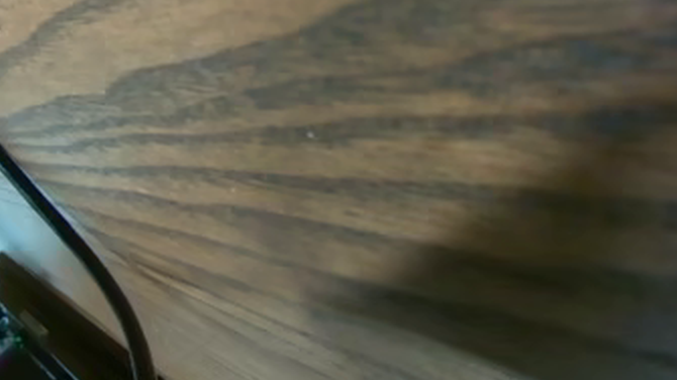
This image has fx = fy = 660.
<question>Quick one: depth of the point at x=215, y=104 in mm?</question>
<answer>76mm</answer>
<question>Quick one: depth of the point at x=23, y=352 in mm?</question>
<answer>387mm</answer>
<question>Quick one: depth of the point at x=506, y=340 in mm?</question>
<answer>70mm</answer>
<question>Quick one: depth of the point at x=265, y=205 in mm?</question>
<answer>86mm</answer>
<question>Quick one: depth of the point at x=257, y=199 in mm?</question>
<answer>86mm</answer>
